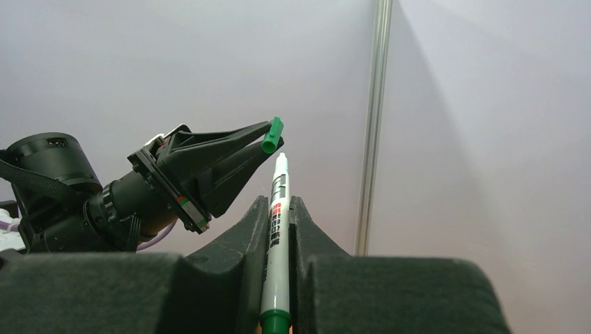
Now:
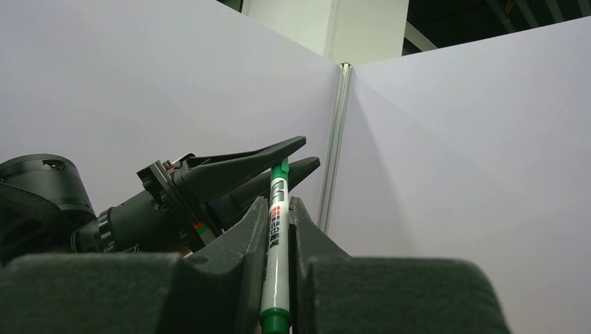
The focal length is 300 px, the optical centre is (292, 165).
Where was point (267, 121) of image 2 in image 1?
[300, 53]
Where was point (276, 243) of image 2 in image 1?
moved
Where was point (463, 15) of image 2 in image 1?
out of view
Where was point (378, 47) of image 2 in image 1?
out of view
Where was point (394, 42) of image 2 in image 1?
out of view
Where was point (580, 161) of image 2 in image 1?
out of view
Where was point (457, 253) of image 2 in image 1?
[522, 174]
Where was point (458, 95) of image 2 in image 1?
out of view
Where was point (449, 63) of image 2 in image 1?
out of view
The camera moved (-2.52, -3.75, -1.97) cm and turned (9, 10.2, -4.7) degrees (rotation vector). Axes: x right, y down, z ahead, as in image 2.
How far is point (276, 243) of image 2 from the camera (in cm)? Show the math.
Same point in image 1: it moved, so can't triangulate
Depth by eye ≈ 10.6 cm
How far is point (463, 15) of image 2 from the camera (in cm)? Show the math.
Same point in image 1: out of view, so can't triangulate
Depth by eye ≈ 233.8 cm
